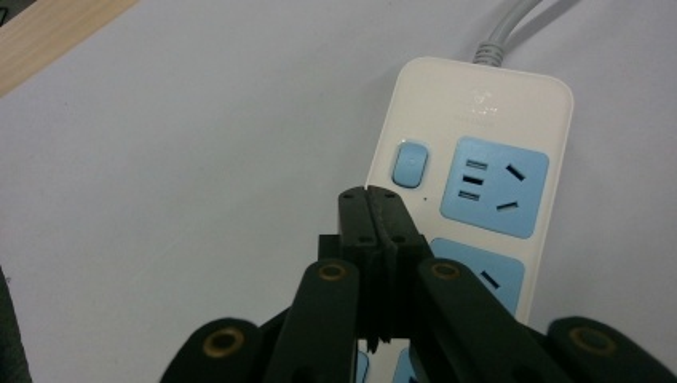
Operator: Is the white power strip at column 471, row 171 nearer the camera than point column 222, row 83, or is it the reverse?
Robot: white power strip at column 471, row 171
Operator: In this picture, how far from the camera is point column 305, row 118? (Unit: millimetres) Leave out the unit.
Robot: 189
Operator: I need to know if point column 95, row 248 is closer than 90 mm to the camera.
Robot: No
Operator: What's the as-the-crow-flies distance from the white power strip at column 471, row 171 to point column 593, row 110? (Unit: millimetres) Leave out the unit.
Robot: 77
